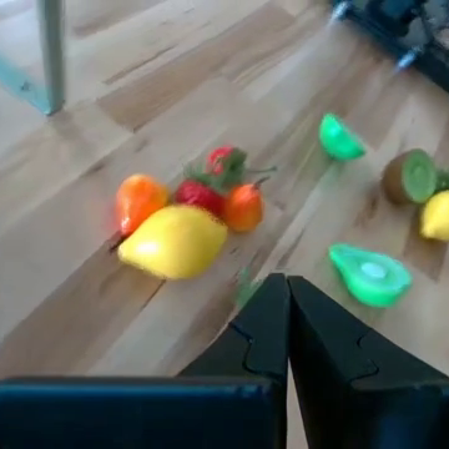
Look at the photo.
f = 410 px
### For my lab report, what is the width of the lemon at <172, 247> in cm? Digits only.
4.8

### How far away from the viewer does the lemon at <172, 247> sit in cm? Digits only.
22.2

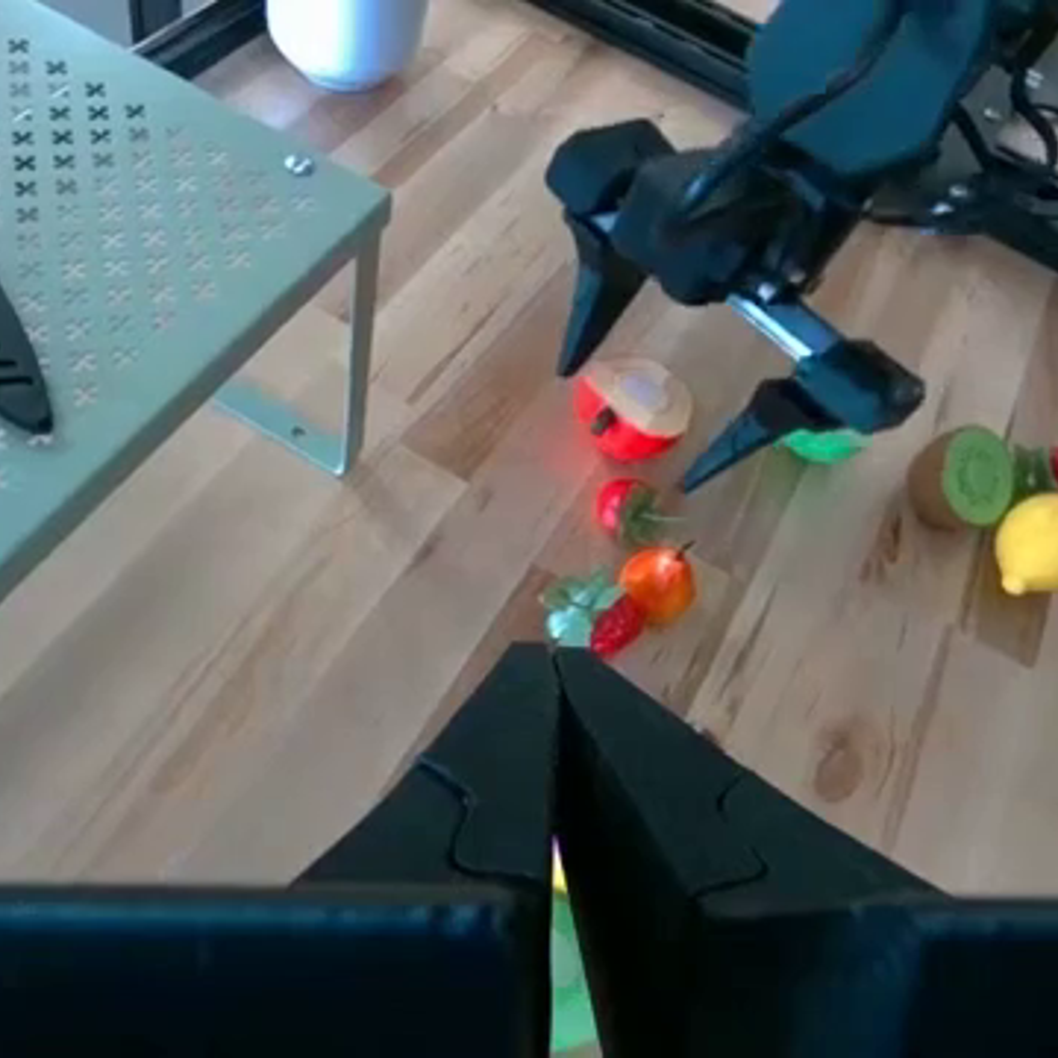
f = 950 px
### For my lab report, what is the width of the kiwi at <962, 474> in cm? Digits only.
4.9

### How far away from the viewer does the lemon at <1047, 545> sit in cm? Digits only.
42.9

